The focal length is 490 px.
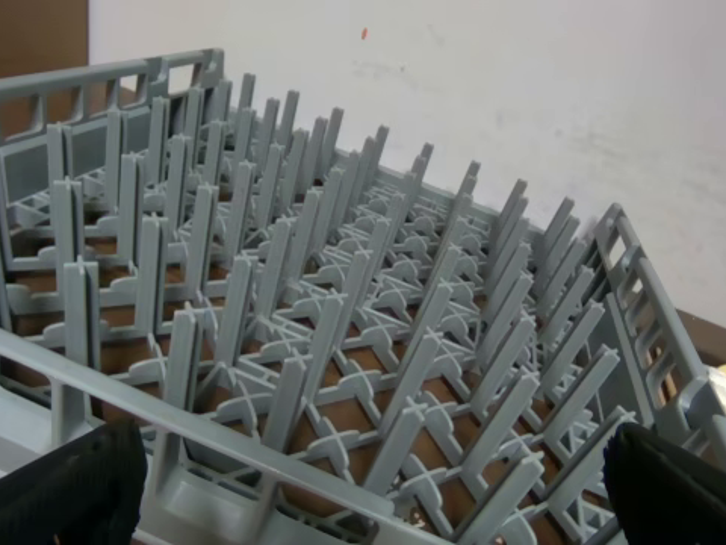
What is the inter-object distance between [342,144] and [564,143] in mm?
260

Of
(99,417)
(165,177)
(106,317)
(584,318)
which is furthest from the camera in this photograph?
(165,177)

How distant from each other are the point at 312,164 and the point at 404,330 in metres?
0.24

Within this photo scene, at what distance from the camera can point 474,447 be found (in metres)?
0.28

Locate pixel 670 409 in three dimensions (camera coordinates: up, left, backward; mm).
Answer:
(-82, -185, -288)

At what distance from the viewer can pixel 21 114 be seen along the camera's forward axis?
367 mm

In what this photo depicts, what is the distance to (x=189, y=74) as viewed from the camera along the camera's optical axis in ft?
1.82

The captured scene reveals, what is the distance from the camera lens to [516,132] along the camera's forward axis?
549mm

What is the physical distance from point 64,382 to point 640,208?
0.58 m

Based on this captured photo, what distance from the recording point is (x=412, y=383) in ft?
0.86

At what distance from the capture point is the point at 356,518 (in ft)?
0.80

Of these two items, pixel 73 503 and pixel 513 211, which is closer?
pixel 73 503

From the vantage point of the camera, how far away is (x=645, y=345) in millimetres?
347

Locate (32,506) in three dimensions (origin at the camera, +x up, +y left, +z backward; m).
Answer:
(-0.031, 0.044, -0.067)

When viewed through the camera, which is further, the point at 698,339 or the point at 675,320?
the point at 698,339

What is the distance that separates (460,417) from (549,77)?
1.257 feet

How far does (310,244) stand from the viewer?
1.357ft
